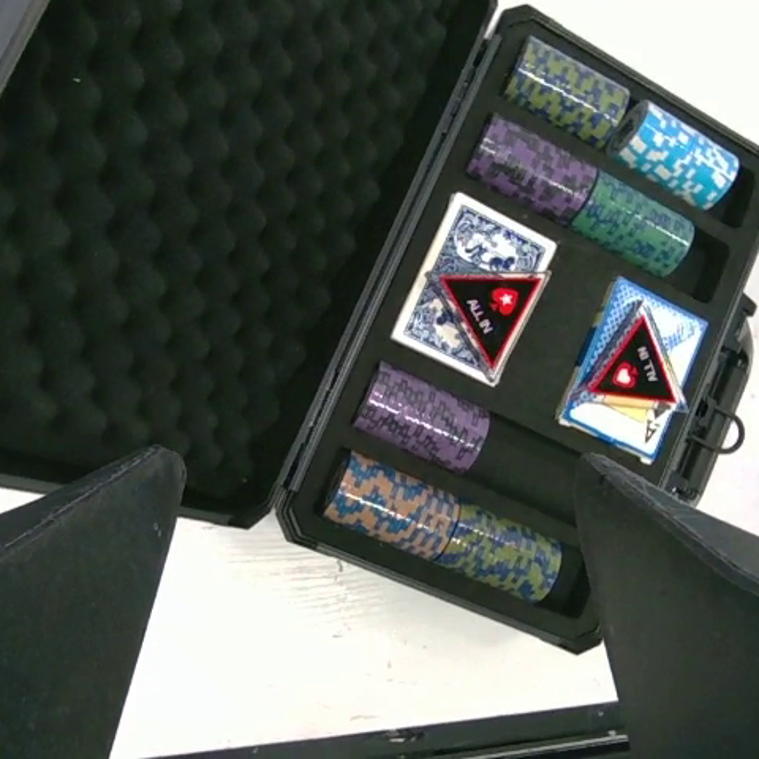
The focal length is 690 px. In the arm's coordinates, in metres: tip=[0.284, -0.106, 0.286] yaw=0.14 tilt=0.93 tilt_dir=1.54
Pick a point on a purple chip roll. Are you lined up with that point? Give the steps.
Purple chip roll: pixel (413, 415)
Spot straight below the gripper: (296, 430)
Offset right in the image ≈ 0.061 m
Offset up in the image ≈ 0.009 m
Image right, in the arm's axes = (cos(yaw), sin(yaw)) = (cos(0.14), sin(0.14)) = (0.990, 0.140)
Image up, in the arm's axes = (-sin(yaw), cos(yaw)) = (-0.140, 0.990)
Move = offset right × image right + offset up × image up = 0.061 × (0.990, 0.140) + 0.009 × (-0.140, 0.990) = (0.059, 0.017) m
New position = tip + move = (0.284, -0.106) + (0.059, 0.017) = (0.343, -0.089) m
Distance to move = √(0.059² + 0.017²) = 0.061 m
Lined up (within 0.02 m)? 0.061 ≥ 0.02, so no
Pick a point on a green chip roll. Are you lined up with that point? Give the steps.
Green chip roll: pixel (626, 222)
Spot straight below the gripper: (296, 430)
Offset right in the image ≈ 0.183 m
Offset up in the image ≈ 0.120 m
Image right, in the arm's axes = (cos(yaw), sin(yaw)) = (cos(0.14), sin(0.14)) = (0.990, 0.140)
Image up, in the arm's axes = (-sin(yaw), cos(yaw)) = (-0.140, 0.990)
Move = offset right × image right + offset up × image up = 0.183 × (0.990, 0.140) + 0.120 × (-0.140, 0.990) = (0.164, 0.144) m
New position = tip + move = (0.284, -0.106) + (0.164, 0.144) = (0.448, 0.038) m
Distance to move = √(0.164² + 0.144²) = 0.218 m
Lined up (within 0.02 m)? 0.218 ≥ 0.02, so no
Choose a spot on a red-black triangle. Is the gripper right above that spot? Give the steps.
Red-black triangle: pixel (492, 299)
Spot straight below the gripper: (296, 430)
Offset right in the image ≈ 0.105 m
Offset up in the image ≈ 0.072 m
Image right, in the arm's axes = (cos(yaw), sin(yaw)) = (cos(0.14), sin(0.14)) = (0.990, 0.140)
Image up, in the arm's axes = (-sin(yaw), cos(yaw)) = (-0.140, 0.990)
Move = offset right × image right + offset up × image up = 0.105 × (0.990, 0.140) + 0.072 × (-0.140, 0.990) = (0.094, 0.086) m
New position = tip + move = (0.284, -0.106) + (0.094, 0.086) = (0.378, -0.020) m
Distance to move = √(0.094² + 0.086²) = 0.127 m
Lined up (within 0.02 m)? 0.127 ≥ 0.02, so no
